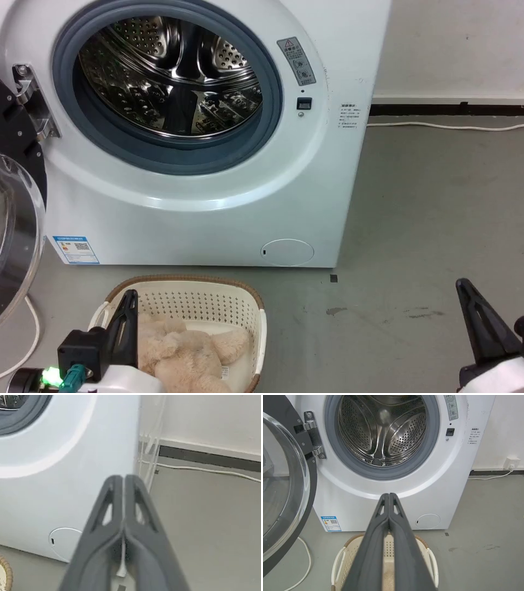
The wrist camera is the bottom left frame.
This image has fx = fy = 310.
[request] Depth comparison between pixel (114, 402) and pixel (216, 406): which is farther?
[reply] Pixel (216, 406), I'd say.
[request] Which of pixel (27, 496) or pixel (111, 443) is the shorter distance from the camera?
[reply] It's pixel (111, 443).
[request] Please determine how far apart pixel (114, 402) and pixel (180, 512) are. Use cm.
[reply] I'd say 51.9 cm.
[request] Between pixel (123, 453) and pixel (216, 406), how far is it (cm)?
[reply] Roughly 56.3 cm in a straight line.
